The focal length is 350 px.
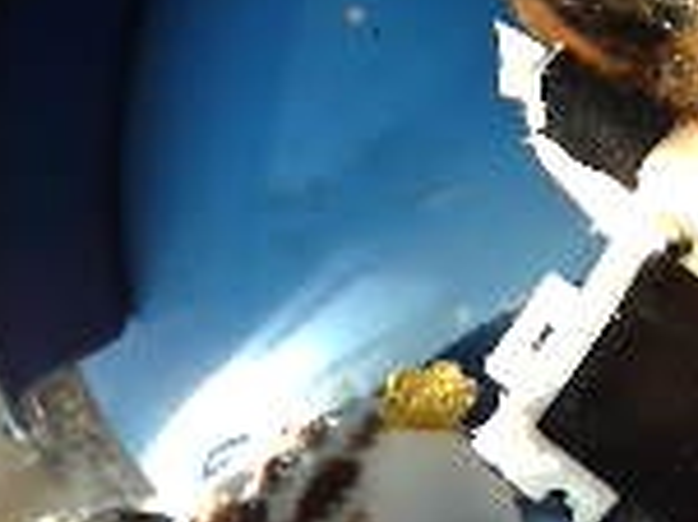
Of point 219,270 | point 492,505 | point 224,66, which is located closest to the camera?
point 492,505

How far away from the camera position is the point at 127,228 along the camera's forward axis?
195mm

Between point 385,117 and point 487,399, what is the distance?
85mm

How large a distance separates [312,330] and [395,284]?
4.0cm

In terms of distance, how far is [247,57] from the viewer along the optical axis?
0.121 m

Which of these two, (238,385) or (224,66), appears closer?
(224,66)

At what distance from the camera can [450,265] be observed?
9.1 cm

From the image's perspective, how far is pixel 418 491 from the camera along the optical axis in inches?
2.48

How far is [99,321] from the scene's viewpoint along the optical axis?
0.625 feet

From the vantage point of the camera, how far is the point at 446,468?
0.221ft

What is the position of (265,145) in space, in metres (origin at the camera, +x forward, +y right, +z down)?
(0.122, -0.029, -0.040)

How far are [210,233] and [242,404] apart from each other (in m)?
0.083

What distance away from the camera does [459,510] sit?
0.201 ft

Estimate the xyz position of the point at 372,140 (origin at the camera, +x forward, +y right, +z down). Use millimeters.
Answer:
(99, 6, -34)

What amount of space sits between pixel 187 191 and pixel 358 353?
104 millimetres

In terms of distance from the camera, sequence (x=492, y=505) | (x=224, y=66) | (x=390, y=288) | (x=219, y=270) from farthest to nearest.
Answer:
1. (x=219, y=270)
2. (x=224, y=66)
3. (x=390, y=288)
4. (x=492, y=505)

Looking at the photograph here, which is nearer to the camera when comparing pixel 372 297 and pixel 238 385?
pixel 372 297

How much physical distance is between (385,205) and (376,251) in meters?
0.014

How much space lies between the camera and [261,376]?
0.490ft

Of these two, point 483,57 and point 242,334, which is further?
point 242,334

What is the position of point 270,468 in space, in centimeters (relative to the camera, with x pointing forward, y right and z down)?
(8.0, -2.2, 5.2)

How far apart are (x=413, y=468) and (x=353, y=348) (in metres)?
0.053

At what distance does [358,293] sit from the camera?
0.110 metres
